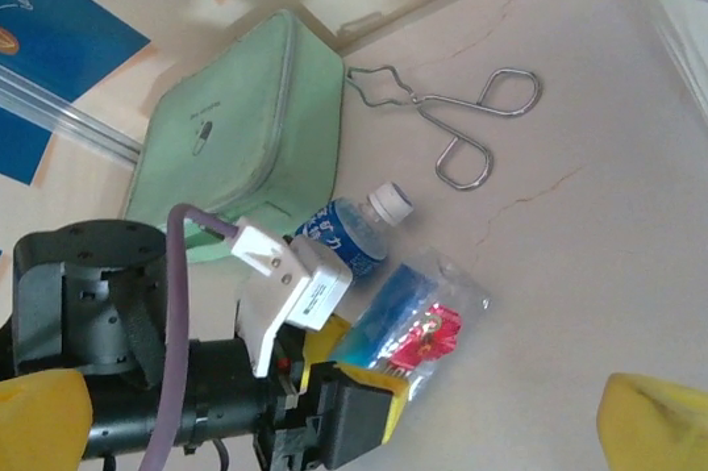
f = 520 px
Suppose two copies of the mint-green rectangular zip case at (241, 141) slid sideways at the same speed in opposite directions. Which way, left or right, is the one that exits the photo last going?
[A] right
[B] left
A
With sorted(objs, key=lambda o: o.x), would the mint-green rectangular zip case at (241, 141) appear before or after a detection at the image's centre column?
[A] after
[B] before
B
